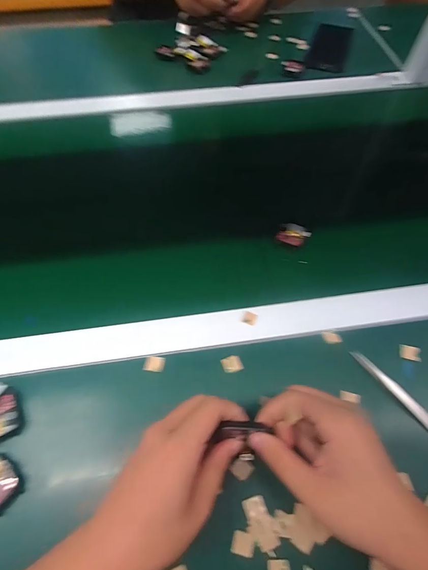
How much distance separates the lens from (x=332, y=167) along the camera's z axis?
0.79 metres

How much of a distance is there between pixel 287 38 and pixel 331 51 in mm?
103

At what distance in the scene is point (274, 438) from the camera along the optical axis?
24.5cm

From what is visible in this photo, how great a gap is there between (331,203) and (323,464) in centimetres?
75.9

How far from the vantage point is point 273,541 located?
0.875 feet

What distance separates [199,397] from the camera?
10.23 inches

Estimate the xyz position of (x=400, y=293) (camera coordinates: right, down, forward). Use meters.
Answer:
(0.325, 0.015, 0.549)

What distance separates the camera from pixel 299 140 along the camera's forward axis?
0.69 m

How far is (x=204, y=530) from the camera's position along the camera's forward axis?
0.893 ft

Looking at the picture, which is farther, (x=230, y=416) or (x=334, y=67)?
(x=334, y=67)

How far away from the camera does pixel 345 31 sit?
0.68m

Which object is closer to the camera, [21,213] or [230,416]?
[230,416]

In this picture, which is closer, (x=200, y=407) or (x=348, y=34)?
(x=200, y=407)

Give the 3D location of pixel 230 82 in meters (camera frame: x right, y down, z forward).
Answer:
(0.032, -0.388, 0.603)

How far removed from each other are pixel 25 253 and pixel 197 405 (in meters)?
0.54

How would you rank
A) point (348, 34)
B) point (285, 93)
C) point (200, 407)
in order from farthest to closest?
point (348, 34) > point (285, 93) > point (200, 407)

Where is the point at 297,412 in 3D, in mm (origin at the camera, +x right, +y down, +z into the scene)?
(64, 99, 244)

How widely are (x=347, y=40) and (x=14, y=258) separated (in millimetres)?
821

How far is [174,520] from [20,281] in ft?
1.85

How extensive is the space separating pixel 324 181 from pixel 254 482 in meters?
0.72

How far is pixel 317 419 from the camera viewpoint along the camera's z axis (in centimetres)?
23.5

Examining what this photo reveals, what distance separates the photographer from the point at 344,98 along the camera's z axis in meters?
0.60

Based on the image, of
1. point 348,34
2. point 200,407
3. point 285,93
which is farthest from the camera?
point 348,34
